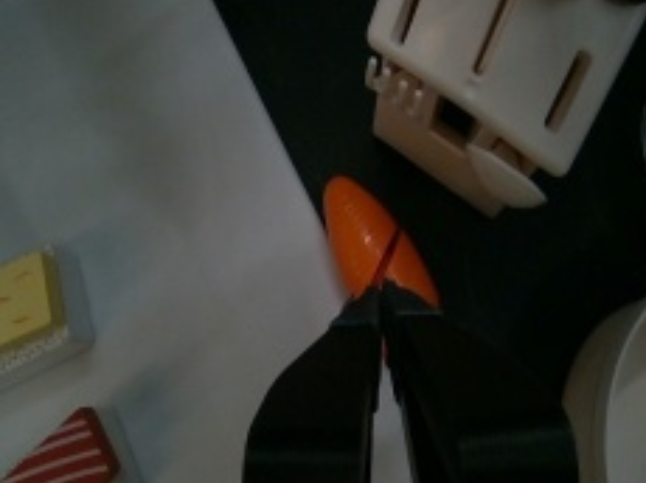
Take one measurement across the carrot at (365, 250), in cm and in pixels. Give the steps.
True span ~ 3.3 cm
Endpoints: (335, 266), (400, 233)
Span in the image = sqrt((400 - 335)**2 + (266 - 233)**2) = 73 px
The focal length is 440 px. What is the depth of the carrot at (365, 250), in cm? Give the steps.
Distance from the camera = focal length * true span / span in the image = 440 * 3.3 / 73 = 19.9 cm
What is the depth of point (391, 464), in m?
0.208
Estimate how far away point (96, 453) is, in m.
0.180
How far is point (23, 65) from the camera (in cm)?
24.5
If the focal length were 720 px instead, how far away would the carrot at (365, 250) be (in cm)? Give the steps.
Distance from the camera = focal length * true span / span in the image = 720 * 3.3 / 73 = 32.5 cm
